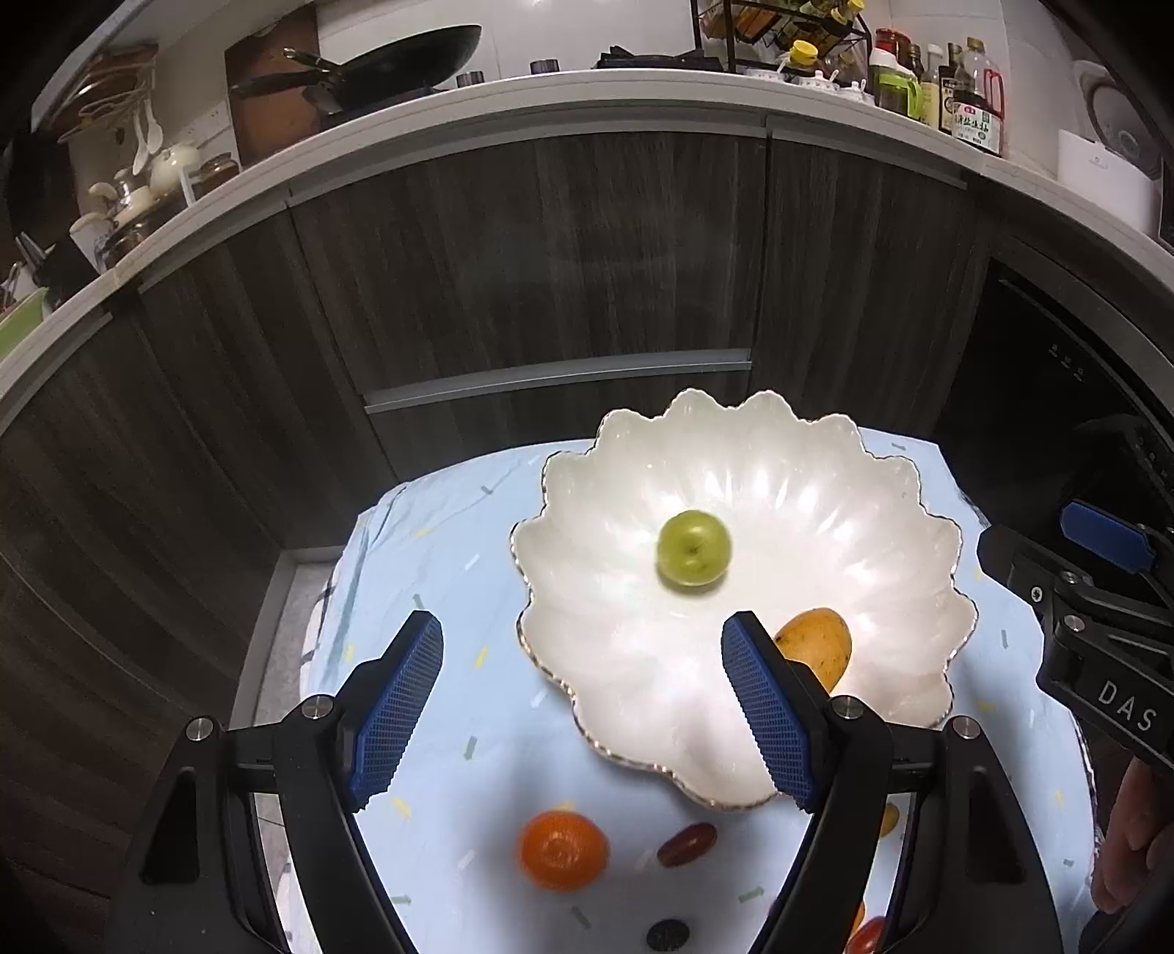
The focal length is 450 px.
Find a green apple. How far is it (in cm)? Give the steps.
Location: (695, 541)
Endpoints: (694, 510), (694, 585)
Size in the image = 585 − 510 = 75 px
Real size ≈ 4.8 cm
Depth = focal length × real size / size in the image = 450 × 4.8 / 75 = 28.8 cm
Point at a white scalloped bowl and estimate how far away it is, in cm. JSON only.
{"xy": [829, 525], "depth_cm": 30.3}
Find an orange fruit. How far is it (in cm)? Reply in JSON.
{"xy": [564, 849], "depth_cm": 16.5}
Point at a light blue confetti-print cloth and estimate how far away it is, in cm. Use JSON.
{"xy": [495, 753], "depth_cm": 22.8}
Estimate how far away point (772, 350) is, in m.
0.593
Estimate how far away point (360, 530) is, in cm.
35.1
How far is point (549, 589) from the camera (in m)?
0.255
